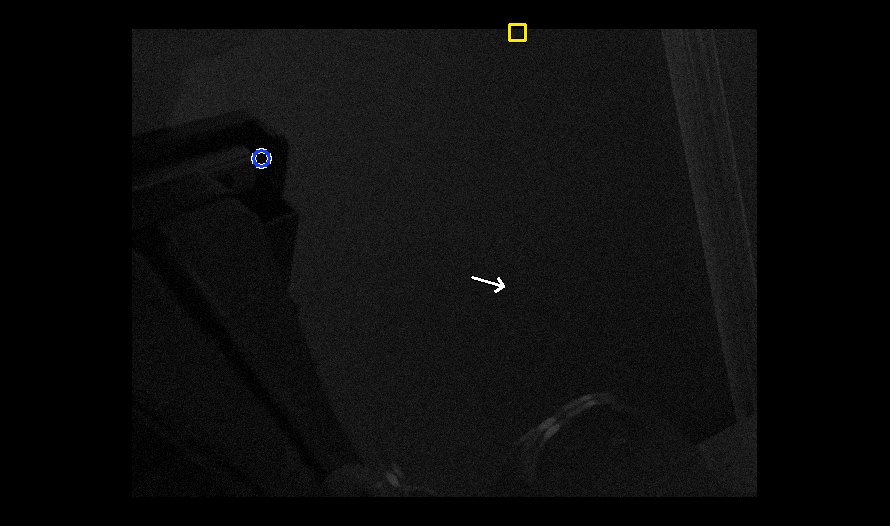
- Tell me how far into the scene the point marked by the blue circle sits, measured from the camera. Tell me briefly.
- Looks like 16.1 cm.
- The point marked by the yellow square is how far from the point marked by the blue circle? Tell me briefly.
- Straight line: 57.9 cm.
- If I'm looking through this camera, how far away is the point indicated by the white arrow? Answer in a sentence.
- The camera is 69.3 cm from the point indicated by the white arrow.
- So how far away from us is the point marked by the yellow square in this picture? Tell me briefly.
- Maybe 68.1 cm.
